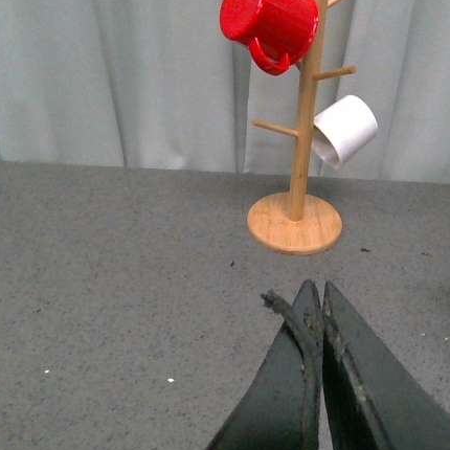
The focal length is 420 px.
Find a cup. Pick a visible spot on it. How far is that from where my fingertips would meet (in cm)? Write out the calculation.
Where the fingertips would meet: at (315, 294), depth ≈ 10.2 cm
Cup: at (268, 16), depth ≈ 36.9 cm
Forward = object depth − fingertip depth = 36.9 − 10.2 = 26.7 cm
Right of the fingertips ≈ -1.5 cm
Down from the fingertips ≈ -19.8 cm
Total distance = √(forward² + right² + down²) = √(26.7² + (-1.5)² + (-19.8)²) = 33.3 cm
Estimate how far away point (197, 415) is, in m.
0.354
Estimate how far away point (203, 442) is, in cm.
33.7
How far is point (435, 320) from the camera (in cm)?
46.1
